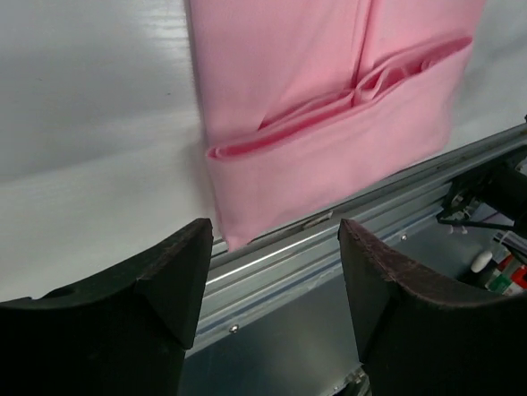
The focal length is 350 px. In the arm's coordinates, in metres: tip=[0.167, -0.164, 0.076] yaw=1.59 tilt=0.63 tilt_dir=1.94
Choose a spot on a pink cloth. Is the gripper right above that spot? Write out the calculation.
Pink cloth: pixel (331, 66)
Where the gripper would land: (213, 157)
Error right in the image ~ 0.085 m
Error up in the image ~ 0.028 m
Image right, in the arm's axes = (cos(yaw), sin(yaw)) = (cos(1.59), sin(1.59)) = (-0.019, 1.000)
Image up, in the arm's axes = (-sin(yaw), cos(yaw)) = (-1.000, -0.019)
Move = error right * image right + error up * image up = 0.085 * (-0.019, 1.000) + 0.028 * (-1.000, -0.019) = (-0.030, 0.084) m
Goal = tip + move = (0.167, -0.164) + (-0.030, 0.084) = (0.137, -0.080) m
Distance to move = sqrt((-0.030)**2 + 0.084**2) = 0.089 m
Lined up (within 0.02 m)? 0.089 >= 0.02, so no
